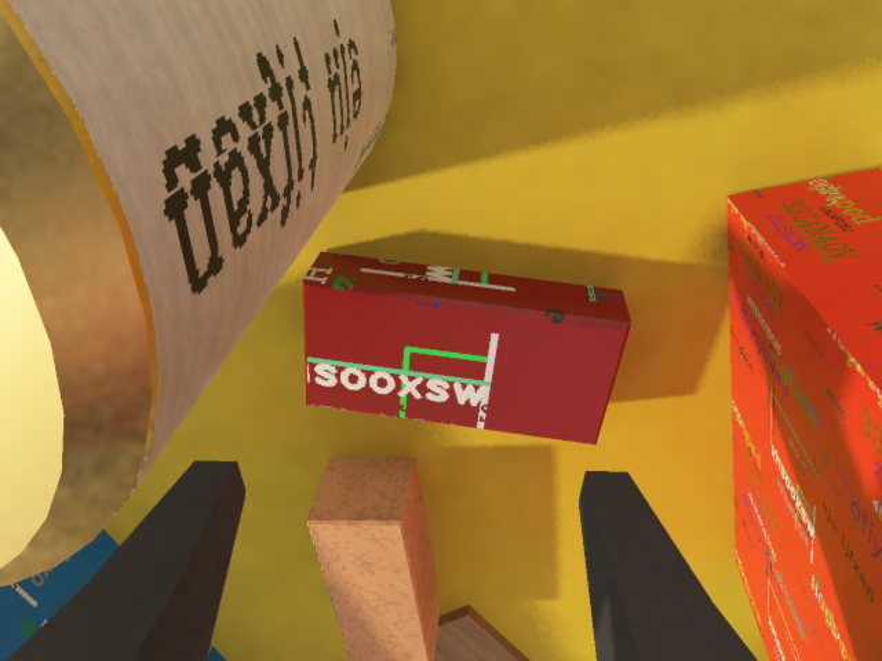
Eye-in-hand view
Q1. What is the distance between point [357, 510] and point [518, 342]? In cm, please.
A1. 6.7 cm.

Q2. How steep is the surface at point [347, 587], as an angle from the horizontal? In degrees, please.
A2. 0°.

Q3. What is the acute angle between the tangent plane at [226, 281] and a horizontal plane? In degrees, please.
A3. 90°.

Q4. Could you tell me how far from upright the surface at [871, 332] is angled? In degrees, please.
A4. 0°.

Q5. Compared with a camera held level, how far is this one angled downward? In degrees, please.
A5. 58°.

